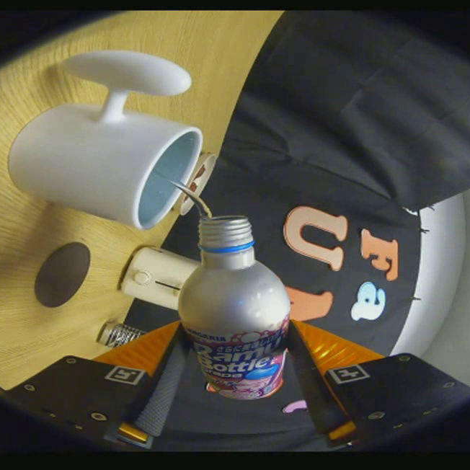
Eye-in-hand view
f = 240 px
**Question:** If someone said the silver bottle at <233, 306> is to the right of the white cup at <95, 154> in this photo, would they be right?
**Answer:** Yes

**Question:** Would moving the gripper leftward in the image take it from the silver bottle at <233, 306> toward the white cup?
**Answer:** Yes

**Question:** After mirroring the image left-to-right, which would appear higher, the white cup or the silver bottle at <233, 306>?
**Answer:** The white cup

